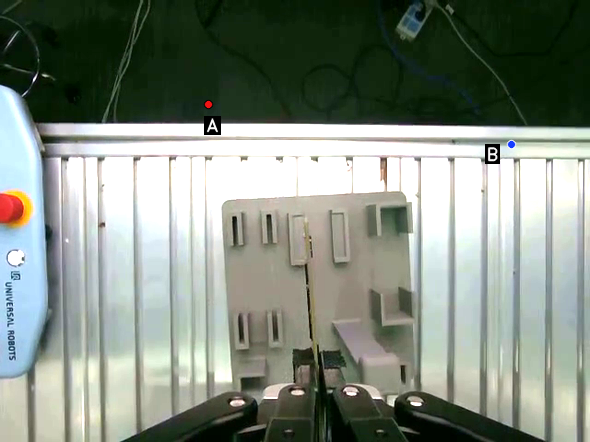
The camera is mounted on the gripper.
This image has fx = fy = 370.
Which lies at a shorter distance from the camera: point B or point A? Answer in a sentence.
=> Point B is the nearer one.
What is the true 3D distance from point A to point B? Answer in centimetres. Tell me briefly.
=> Just about 101.5 centimetres.
